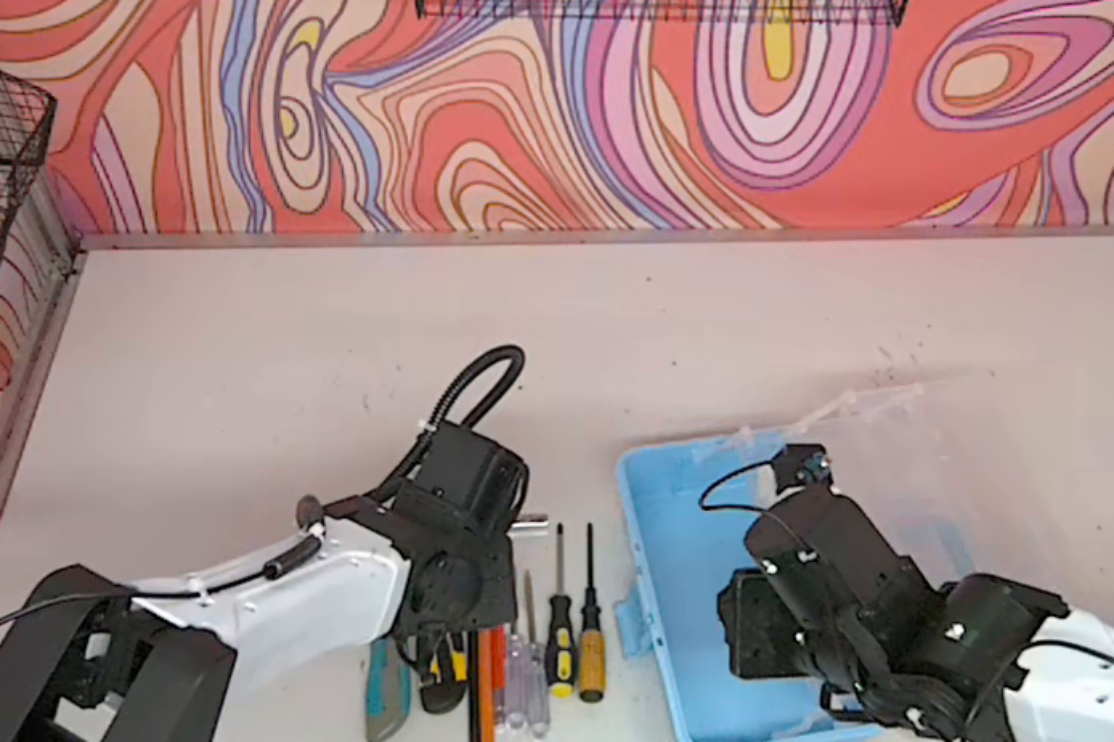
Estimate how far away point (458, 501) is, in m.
0.751
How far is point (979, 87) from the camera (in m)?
1.151
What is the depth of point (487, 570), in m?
0.862
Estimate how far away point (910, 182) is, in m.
1.240
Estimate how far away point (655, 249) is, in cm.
126.7
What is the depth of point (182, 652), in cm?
48.0
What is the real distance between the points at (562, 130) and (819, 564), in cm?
66.6
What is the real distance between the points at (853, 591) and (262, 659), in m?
0.305
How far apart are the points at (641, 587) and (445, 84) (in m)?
0.530
